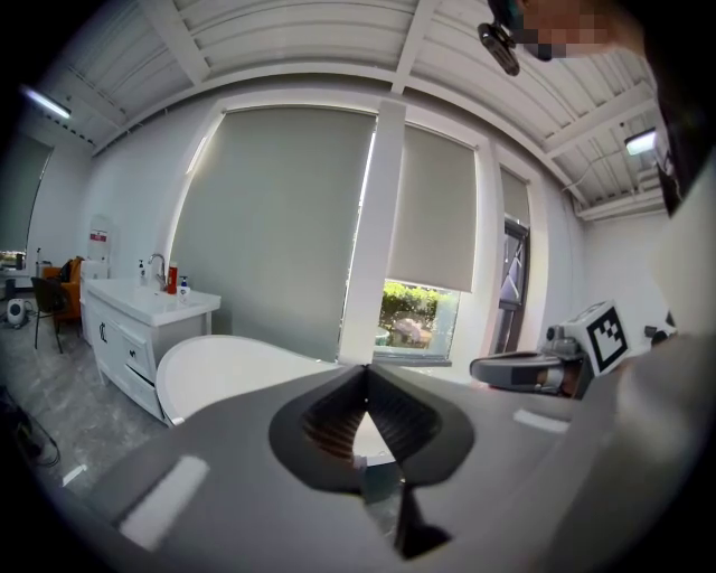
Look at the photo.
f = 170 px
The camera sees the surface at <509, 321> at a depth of 1506 millimetres.
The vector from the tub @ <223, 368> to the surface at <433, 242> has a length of 1513 millimetres.
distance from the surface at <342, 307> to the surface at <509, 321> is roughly 1848 millimetres
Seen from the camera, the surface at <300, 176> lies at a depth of 1049 millimetres.
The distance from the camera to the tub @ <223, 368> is 633 millimetres.
